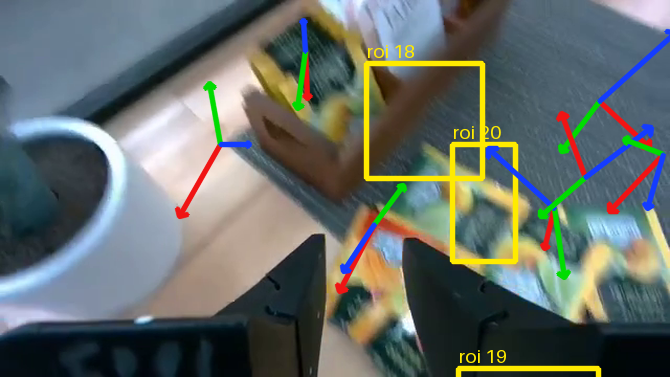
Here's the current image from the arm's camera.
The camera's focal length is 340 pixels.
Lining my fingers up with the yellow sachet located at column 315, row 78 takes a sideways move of 0.024 meters to the left.
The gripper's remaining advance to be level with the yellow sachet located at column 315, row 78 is 0.114 meters.
